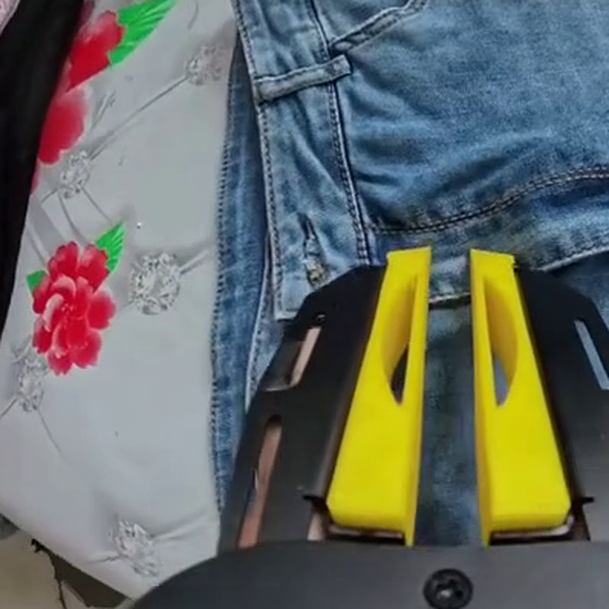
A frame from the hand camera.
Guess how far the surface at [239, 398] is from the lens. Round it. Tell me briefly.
It's about 21 cm away.
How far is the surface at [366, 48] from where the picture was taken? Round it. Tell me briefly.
I'd estimate 19 cm.
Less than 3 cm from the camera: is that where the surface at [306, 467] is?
no
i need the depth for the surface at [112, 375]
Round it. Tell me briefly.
24 cm from the camera.
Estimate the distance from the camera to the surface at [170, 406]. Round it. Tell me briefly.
About 23 cm from the camera.
